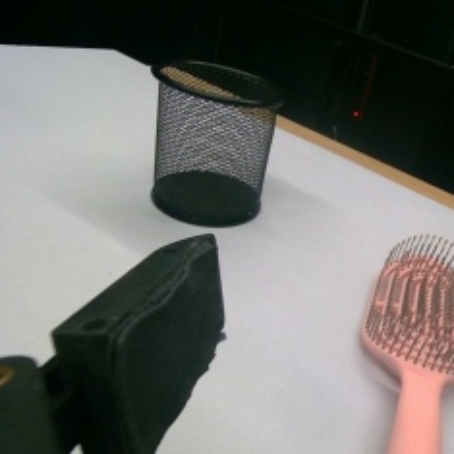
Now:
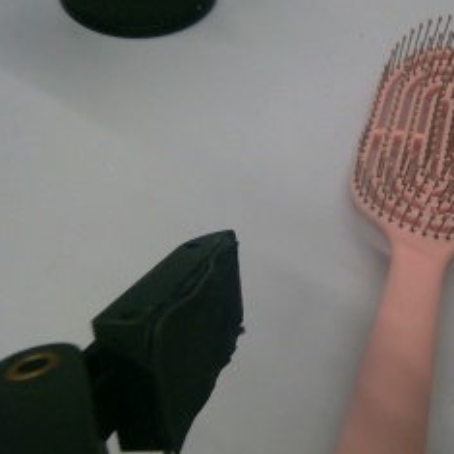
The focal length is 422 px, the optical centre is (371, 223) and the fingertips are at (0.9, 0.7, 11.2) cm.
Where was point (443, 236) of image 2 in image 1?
[436, 369]
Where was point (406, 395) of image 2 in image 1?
out of view
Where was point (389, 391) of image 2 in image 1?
out of view
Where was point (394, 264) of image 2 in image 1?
[404, 384]
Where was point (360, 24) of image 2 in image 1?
[363, 236]
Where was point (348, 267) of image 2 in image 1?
[363, 395]
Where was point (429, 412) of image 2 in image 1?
out of view
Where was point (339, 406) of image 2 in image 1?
out of view
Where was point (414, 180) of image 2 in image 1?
[410, 335]
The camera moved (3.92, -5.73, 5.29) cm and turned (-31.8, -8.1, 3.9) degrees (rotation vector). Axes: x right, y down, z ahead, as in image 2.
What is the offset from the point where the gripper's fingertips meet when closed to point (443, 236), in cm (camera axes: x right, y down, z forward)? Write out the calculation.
In image 1: (436, 369)
Lens distortion: small
Corrected for the turn = (436, 369) rotated by (31.8, 8.1, -3.9) degrees = (499, 121)
Shift in y = 121 - 236 = -115 px
Pixels from centre = 121 - 223 = -102 px
Depth = (focal length * move down - pixels from centre * move ahead) / shift = (422 * (-5.73) - (-102) * 5.29) / (-115) = (-2418.06 - (-539.58)) / (-115) = -1878.48 / (-115) = 16.3 cm
Right of the camera = (x - centre x) * depth / focal length = (443 - 371) * 16.3 / 422 = 2.8 cm
Down from the camera = (y - centre y) * depth / focal length = (236 - 223) * 16.3 / 422 = 0.5 cm
Offset = (right, down, depth) - fingertips = (2.8, 0.5, 16.3) - (0.9, 0.7, 11.2) = (1.9, -0.2, 5.1) cm
Is that point where the fingertips would close? no
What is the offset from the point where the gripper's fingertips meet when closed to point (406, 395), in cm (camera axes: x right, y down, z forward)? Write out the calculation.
In image 1: out of view, so can't triangulate
Depth ≈ 13.8 cm
Right of the camera = (x - centre x) * depth / focal length = (406 - 371) * 13.8 / 422 = 1.1 cm
Down from the camera = (y - centre y) * depth / focal length = (395 - 223) * 13.8 / 422 = 5.6 cm
Offset = (right, down, depth) - fingertips = (1.1, 5.6, 13.8) - (0.9, 0.7, 11.2) = (0.2, 4.9, 2.6) cm
Is that point where the fingertips would close? no
